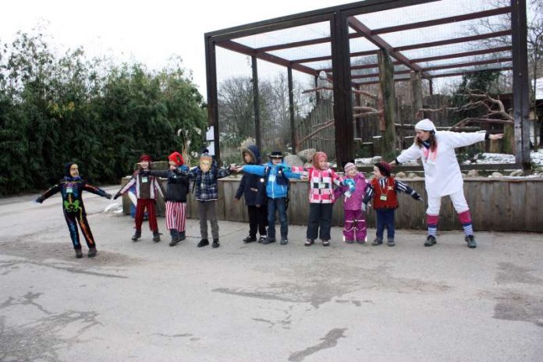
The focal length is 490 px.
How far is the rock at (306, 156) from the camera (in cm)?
1002.3
